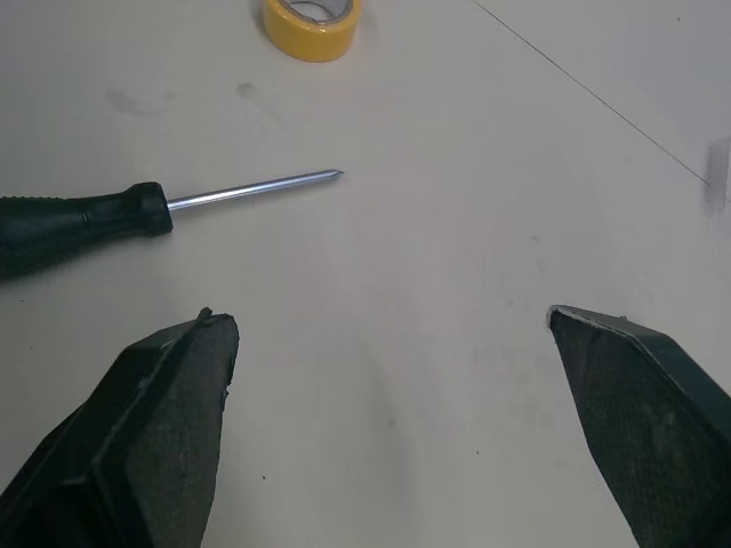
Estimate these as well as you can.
Between the spot at (611, 385) and the spot at (374, 424), what's closest to the camera?
the spot at (611, 385)
How far from the camera would you say the spot at (340, 370) is?
17.6 centimeters
Could you estimate how far the spot at (636, 446) is from the camera?
7.0 centimeters
Which of the two, the spot at (489, 264) or the spot at (588, 313), is further from the camera?
the spot at (489, 264)
What's the spatial distance between the spot at (374, 424) and the spot at (611, 385)?
11.0 centimeters
What depth would a depth sensor at the camera report for the spot at (634, 347)?
7.1 centimeters
